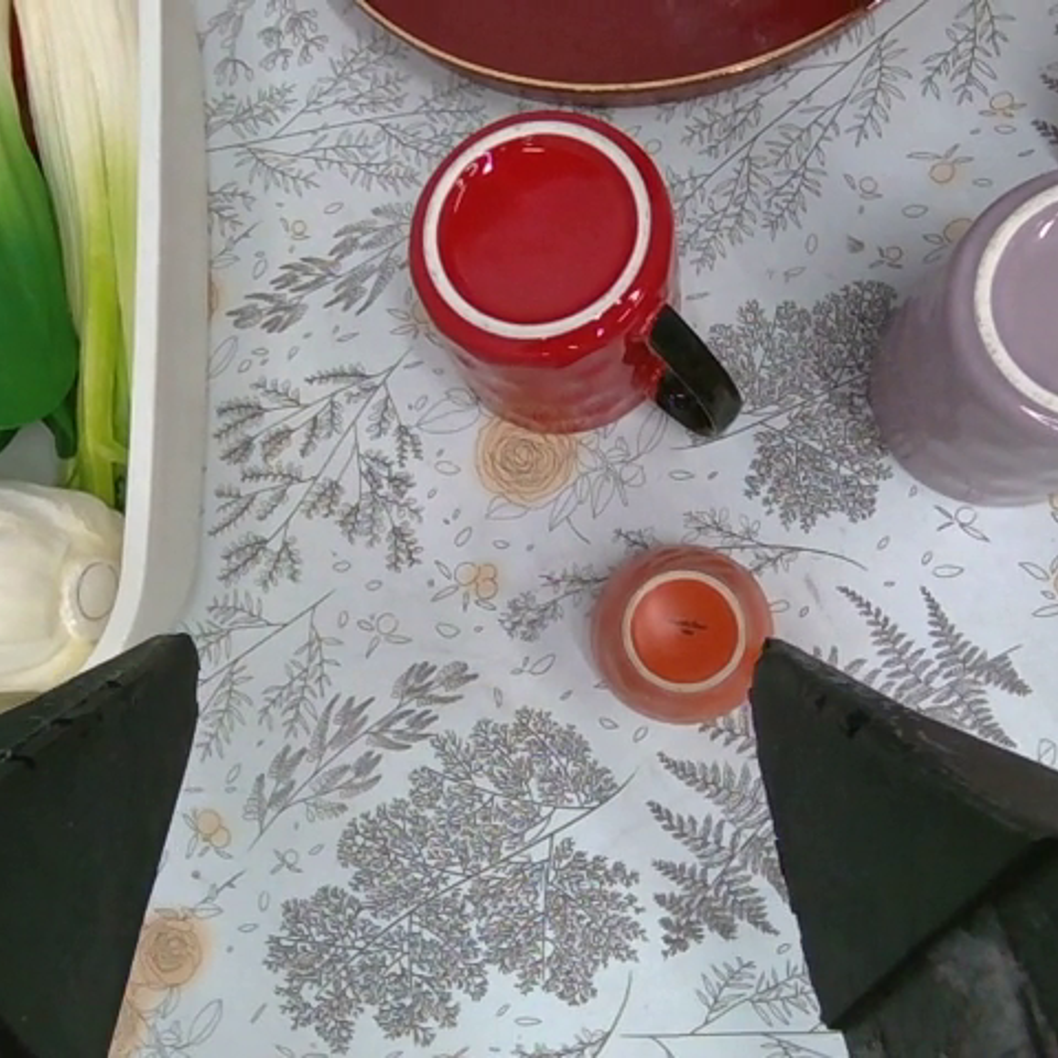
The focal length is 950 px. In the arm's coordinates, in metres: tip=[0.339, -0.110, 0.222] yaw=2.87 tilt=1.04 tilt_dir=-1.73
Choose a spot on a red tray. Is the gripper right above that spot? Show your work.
Red tray: at (596, 54)
Going straight down, the gripper lands at: (579, 674)
Error right in the picture ≈ 0.013 m
Error up in the picture ≈ 0.244 m
Picture right, in the arm's axes = (cos(yaw), sin(yaw)) = (cos(2.87), sin(2.87)) = (-0.963, 0.268)
Picture up, in the arm's axes = (-sin(yaw), cos(yaw)) = (-0.268, -0.963)
Move = error right · picture right + error up · picture up = 0.013 · (-0.963, 0.268) + 0.244 · (-0.268, -0.963) = (-0.078, -0.231) m
Goal = tip + move = (0.339, -0.110) + (-0.078, -0.231) = (0.261, -0.341) m
Length of the move = √((-0.078)² + (-0.231)²) = 0.244 m
Lined up (within 0.02 m)? 0.244 ≥ 0.02, so no
